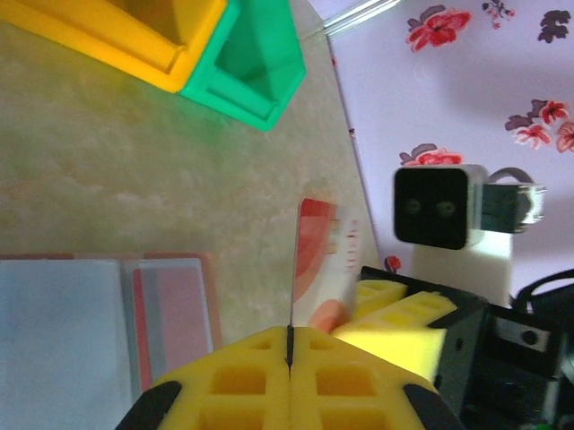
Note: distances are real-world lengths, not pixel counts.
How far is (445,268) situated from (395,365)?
5.23 inches

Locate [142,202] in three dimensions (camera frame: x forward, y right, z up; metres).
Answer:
(0.224, -0.092, 0.008)

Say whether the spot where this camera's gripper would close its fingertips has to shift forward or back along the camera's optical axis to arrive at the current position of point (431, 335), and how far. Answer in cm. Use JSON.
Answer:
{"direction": "forward", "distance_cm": 2.0}

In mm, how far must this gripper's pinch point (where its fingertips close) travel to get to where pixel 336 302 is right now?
29

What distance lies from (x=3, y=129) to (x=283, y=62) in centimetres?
23.4

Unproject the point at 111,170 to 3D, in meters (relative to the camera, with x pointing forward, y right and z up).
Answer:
(0.210, -0.105, 0.026)

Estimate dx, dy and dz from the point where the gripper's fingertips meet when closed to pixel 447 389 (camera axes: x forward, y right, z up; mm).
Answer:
(32, 57, -34)

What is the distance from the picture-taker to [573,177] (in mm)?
597

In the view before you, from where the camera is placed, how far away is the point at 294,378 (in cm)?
6.5

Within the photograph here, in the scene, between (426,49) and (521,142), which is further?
(426,49)

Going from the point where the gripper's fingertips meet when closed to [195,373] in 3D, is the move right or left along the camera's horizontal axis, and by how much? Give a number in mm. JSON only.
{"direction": "left", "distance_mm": 18}

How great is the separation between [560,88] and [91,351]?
77.5 centimetres

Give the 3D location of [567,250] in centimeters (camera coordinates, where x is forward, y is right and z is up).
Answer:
(59.8, 48.1, -6.1)

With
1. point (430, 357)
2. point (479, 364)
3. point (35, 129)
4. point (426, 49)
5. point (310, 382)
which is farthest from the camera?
point (426, 49)

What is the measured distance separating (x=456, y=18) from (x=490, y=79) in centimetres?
14.2

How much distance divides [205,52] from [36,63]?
0.10 meters

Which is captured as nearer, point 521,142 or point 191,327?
point 191,327

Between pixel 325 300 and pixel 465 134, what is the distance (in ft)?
2.22

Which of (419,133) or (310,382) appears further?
(419,133)

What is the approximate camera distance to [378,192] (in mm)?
746

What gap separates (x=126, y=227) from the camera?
210 mm

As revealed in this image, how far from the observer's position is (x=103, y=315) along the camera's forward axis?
174 millimetres

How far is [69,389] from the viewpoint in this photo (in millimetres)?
151

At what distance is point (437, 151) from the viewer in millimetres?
696

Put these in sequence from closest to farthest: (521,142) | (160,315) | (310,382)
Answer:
(310,382) < (160,315) < (521,142)

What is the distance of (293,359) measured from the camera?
72 mm

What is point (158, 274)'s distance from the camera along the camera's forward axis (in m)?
0.22
